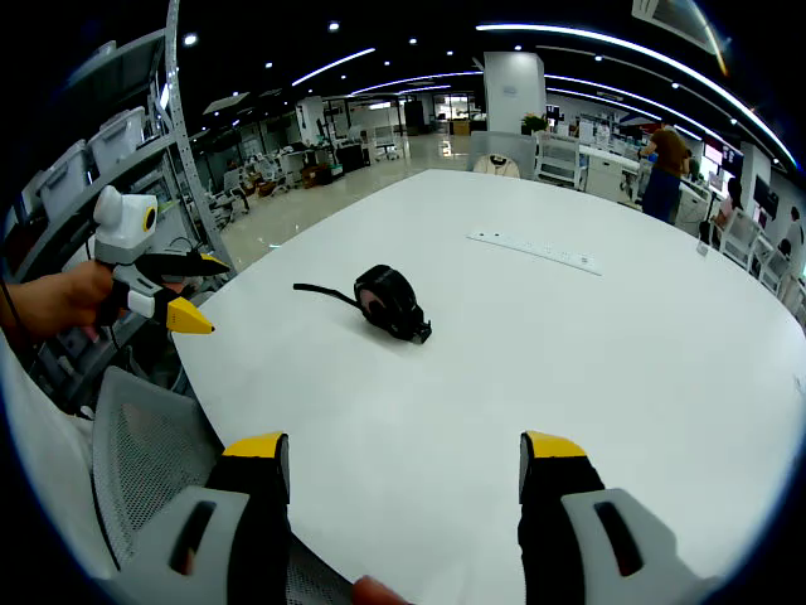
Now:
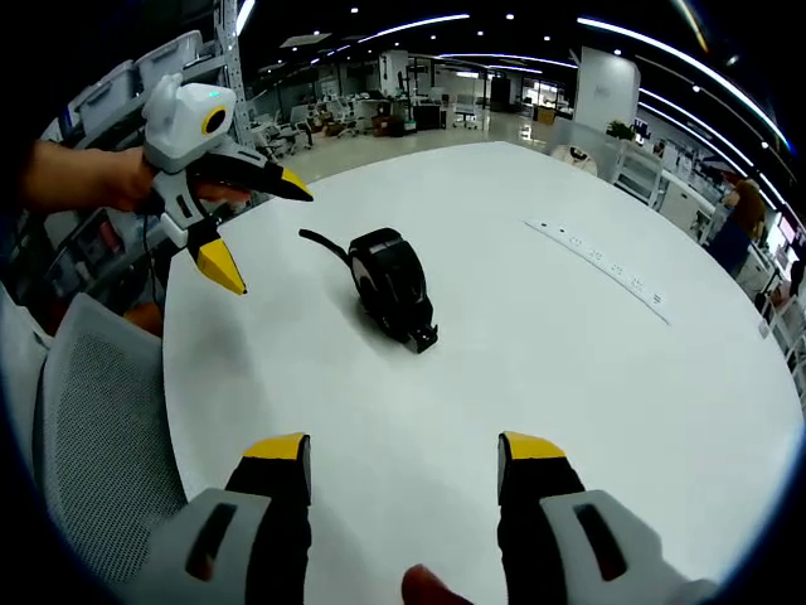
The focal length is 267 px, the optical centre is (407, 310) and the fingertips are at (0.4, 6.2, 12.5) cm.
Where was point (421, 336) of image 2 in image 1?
[420, 331]
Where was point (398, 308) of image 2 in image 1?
[402, 315]
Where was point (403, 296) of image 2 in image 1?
[404, 307]
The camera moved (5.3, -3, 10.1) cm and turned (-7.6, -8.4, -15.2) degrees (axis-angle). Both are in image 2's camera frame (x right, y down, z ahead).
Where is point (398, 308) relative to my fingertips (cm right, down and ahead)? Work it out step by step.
In image 1: (402, 315)
Lens distortion: small
Corrected for the turn = (402, 315) rotated by (7.6, 8.4, 15.2) degrees = (445, 283)
Shift in x = 445 - 398 = 47 px
Pixels from centre = 445 - 407 = 38 px
Depth = (focal length * move right - pixels from centre * move ahead) / shift = (267 * 5.3 - 38 * 10.1) / 47 = (1415.1 - 383.8) / 47 = 1031.3 / 47 = 21.9 cm
Right of the camera = (x - centre x) * depth / focal length = (398 - 407) * 21.9 / 267 = -0.7 cm
Down from the camera = (y - centre y) * depth / focal length = (308 - 310) * 21.9 / 267 = -0.2 cm
From the fingertips = (right, down, depth) - fingertips = (-0.7, -0.2, 21.9) - (0.4, 6.2, 12.5) = (-1.1, -6.4, 9.4) cm
Between the fingers? no
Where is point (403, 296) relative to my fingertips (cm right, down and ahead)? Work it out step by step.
In image 1: (404, 307)
Lens distortion: small
Corrected for the turn = (404, 307) rotated by (7.6, 8.4, 15.2) degrees = (449, 276)
Shift in x = 449 - 403 = 46 px
Pixels from centre = 449 - 407 = 42 px
Depth = (focal length * move right - pixels from centre * move ahead) / shift = (267 * 5.3 - 42 * 10.1) / 46 = (1415.1 - 424.2) / 46 = 990.9 / 46 = 21.5 cm
Right of the camera = (x - centre x) * depth / focal length = (403 - 407) * 21.5 / 267 = -0.3 cm
Down from the camera = (y - centre y) * depth / focal length = (296 - 310) * 21.5 / 267 = -1.1 cm
From the fingertips = (right, down, depth) - fingertips = (-0.3, -1.1, 21.5) - (0.4, 6.2, 12.5) = (-0.7, -7.3, 9.0) cm
Between the fingers? no
